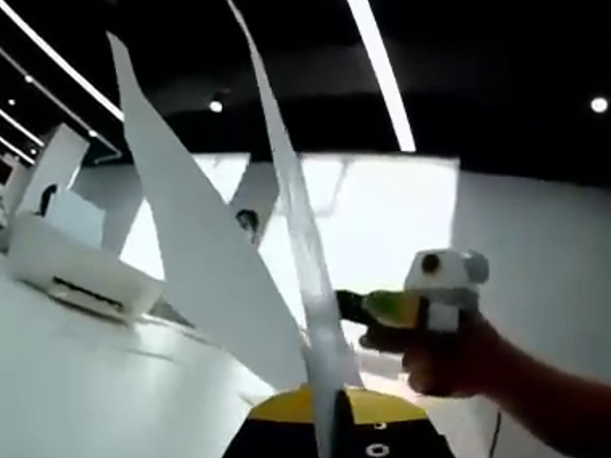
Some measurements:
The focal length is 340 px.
So how far away from us is point 307,151 in this picture? Tell me briefly. That's 3.61 metres.
So how far away from us is point 377,159 in this picture? Tell me briefly. That's 3.16 metres.
So how far away from us is point 111,148 in this picture? Tell me briefly. That's 4.92 metres.
